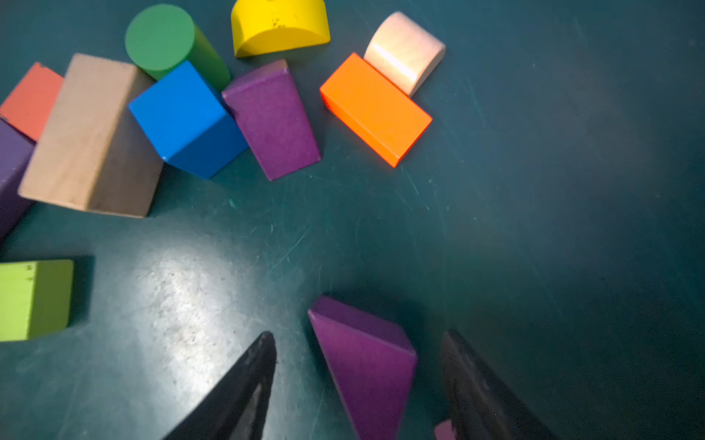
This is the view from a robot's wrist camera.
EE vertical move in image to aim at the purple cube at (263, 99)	Up
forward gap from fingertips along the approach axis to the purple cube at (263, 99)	0.049 meters
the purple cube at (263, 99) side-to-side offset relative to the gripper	0.039 meters left
